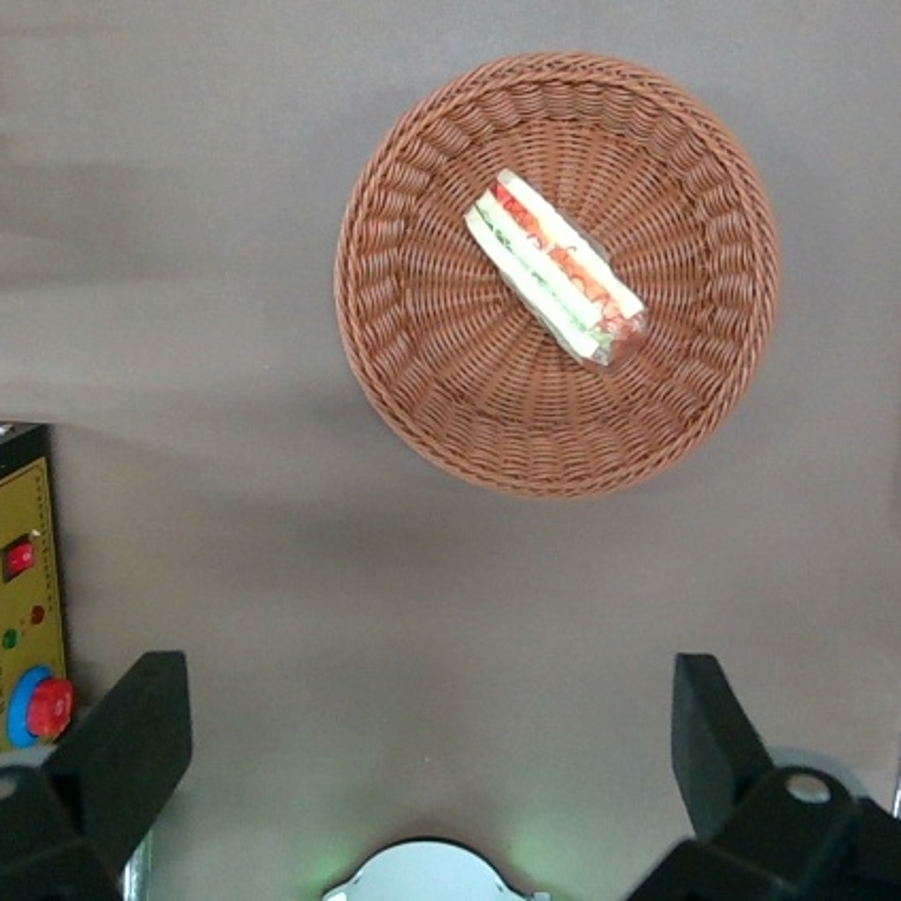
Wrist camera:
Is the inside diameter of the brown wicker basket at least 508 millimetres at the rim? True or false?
False
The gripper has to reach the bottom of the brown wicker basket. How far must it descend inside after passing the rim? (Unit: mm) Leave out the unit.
45
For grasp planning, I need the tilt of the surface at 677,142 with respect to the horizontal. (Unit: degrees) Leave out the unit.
64
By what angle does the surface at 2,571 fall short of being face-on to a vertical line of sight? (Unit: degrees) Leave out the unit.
89
